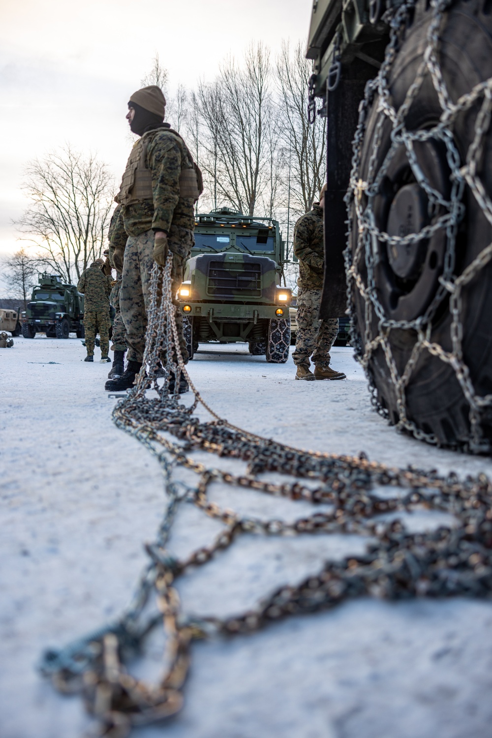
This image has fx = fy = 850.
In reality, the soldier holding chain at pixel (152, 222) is 0.44 m wide.
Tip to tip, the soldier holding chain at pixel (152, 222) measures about 1.77 m.
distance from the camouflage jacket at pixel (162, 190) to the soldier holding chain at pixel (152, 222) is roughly 0.21 m
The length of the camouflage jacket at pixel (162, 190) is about 0.72 m.
